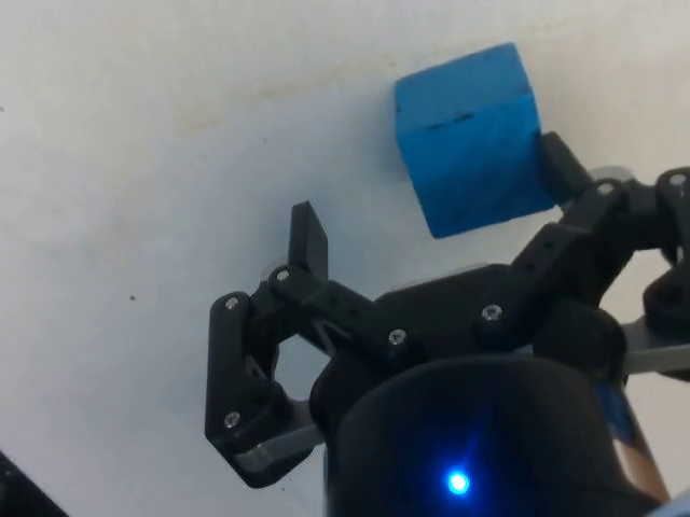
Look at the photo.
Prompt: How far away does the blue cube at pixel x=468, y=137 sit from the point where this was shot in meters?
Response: approx. 0.223 meters

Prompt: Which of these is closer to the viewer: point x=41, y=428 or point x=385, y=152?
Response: point x=385, y=152

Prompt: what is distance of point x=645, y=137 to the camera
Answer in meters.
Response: approx. 0.282 meters

